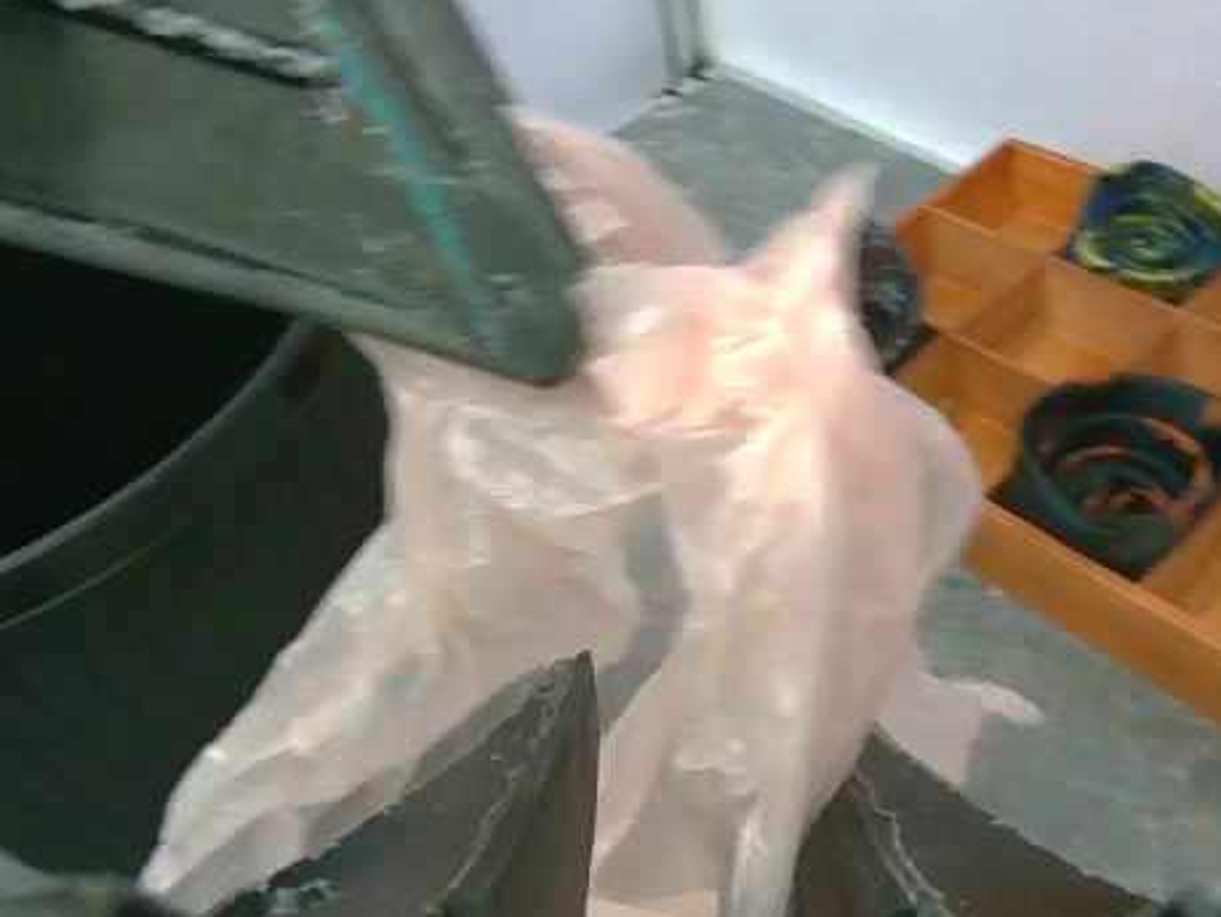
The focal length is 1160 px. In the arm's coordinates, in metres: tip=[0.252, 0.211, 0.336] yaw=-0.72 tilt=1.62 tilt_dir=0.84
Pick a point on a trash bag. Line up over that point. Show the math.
Trash bag: at (691, 518)
Where the gripper would land: (685, 679)
Gap right in the picture ≈ 0.006 m
Gap up in the picture ≈ -0.010 m (measured in the arm's xy plane; from this camera angle, the point appears above the landing spot)
Picture right, in the arm's axes = (cos(yaw), sin(yaw)) = (cos(-0.72), sin(-0.72)) = (0.752, -0.659)
Picture up, in the arm's axes = (-sin(yaw), cos(yaw)) = (0.659, 0.752)
Move = gap right × picture right + gap up × picture up = 0.006 × (0.752, -0.659) + (-0.010) × (0.659, 0.752) = (-0.002, -0.011) m
Target = tip + move = (0.252, 0.211) + (-0.002, -0.011) = (0.250, 0.200) m
Length of the move = √((-0.002)² + (-0.011)²) = 0.011 m
Lined up already (within 0.02 m)? 0.011 < 0.02, so yes
